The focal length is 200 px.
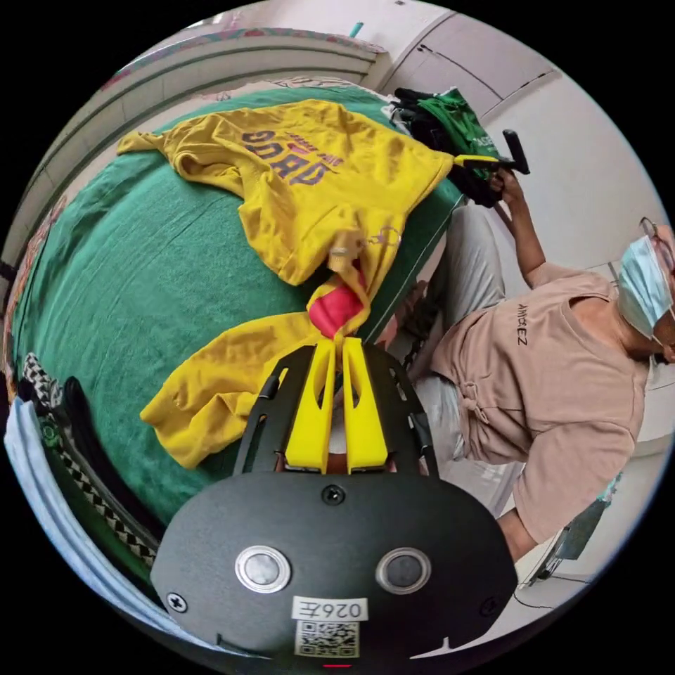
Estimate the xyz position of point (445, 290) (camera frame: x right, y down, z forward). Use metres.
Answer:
(0.313, -0.161, 0.529)

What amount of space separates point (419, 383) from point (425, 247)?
0.964ft

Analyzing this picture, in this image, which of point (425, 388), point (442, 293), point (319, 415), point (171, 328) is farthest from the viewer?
point (442, 293)

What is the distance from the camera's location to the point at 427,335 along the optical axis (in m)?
0.533

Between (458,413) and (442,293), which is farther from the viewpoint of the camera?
(442,293)

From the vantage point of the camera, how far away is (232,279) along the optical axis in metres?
0.233

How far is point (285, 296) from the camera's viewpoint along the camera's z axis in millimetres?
252

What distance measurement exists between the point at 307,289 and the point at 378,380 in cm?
20.2

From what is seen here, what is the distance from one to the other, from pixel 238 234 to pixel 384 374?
0.281 m

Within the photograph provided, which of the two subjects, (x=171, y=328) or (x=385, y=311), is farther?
(x=385, y=311)

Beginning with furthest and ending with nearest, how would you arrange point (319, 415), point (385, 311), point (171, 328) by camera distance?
point (385, 311)
point (171, 328)
point (319, 415)

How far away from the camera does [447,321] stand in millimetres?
515

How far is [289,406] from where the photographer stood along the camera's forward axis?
0.263 feet

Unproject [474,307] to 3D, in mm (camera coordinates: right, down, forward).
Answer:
(337, -92, 425)

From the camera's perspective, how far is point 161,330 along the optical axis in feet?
0.634

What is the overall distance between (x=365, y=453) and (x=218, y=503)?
5.1 centimetres

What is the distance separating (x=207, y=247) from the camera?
0.733 ft

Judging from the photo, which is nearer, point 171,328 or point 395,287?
point 171,328

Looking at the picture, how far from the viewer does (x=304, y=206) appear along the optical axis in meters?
0.239

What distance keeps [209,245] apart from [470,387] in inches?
18.60

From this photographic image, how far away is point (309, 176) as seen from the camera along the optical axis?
0.255 metres

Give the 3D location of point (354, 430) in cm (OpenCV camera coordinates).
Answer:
(0.5, 3.3, 7.2)

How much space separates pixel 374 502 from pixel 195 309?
272 mm
